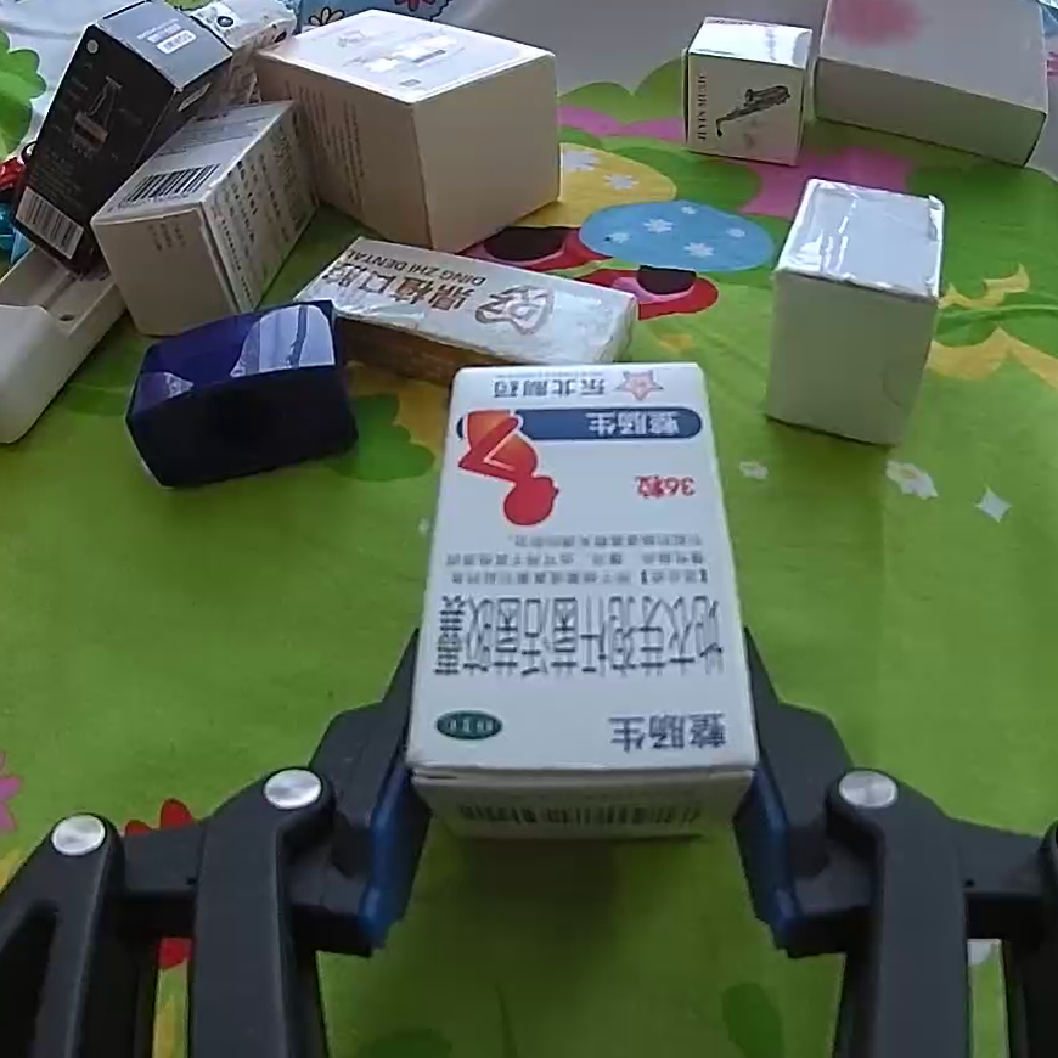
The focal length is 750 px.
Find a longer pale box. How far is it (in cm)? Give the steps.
Position in the image: (581, 662)
Edges: (425, 605), (736, 598)
Apparent size = √((736 - 425)² + (605 - 598)²) = 311 px
True size ≈ 3.9 cm
Distance = focal length × true size / apparent size = 750 × 3.9 / 311 = 9.4 cm
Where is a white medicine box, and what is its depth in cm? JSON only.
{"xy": [743, 68], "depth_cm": 21.8}
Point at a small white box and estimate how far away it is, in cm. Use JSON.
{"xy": [859, 277], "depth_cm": 13.3}
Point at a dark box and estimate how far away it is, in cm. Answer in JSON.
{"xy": [142, 68], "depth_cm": 15.9}
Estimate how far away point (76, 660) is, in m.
0.124
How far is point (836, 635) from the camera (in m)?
0.129
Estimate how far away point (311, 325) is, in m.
0.152
